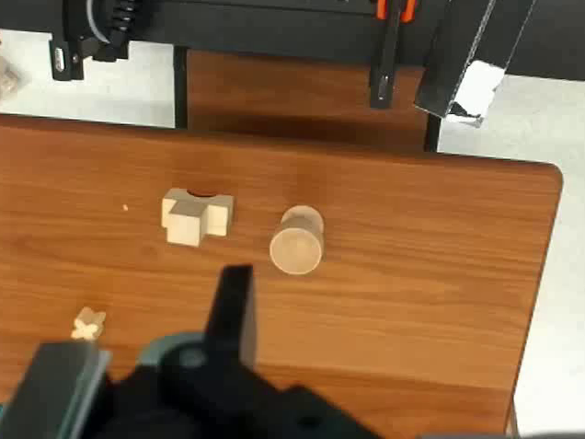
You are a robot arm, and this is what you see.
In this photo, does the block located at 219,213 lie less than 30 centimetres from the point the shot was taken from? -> no
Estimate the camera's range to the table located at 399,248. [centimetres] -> 64.1 centimetres
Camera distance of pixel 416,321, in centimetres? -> 67.2 centimetres
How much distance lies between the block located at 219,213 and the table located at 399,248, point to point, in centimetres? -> 17.4 centimetres
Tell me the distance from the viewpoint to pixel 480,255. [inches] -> 24.8 inches
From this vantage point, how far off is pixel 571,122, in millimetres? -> 1313 millimetres
